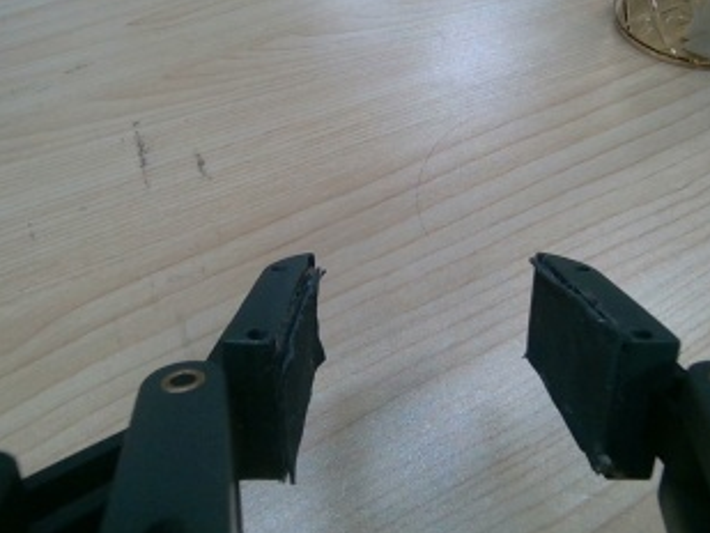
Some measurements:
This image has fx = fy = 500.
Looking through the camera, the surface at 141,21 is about 0.256 m away.
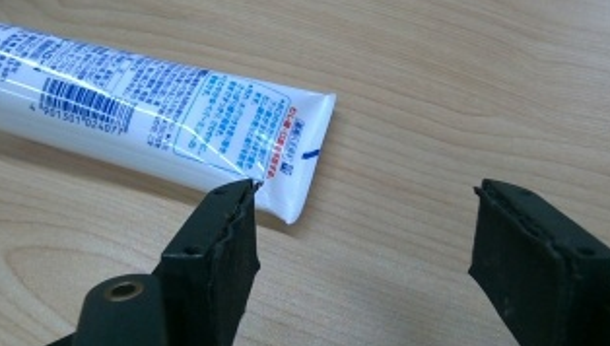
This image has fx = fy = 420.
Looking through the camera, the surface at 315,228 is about 0.150 m away.
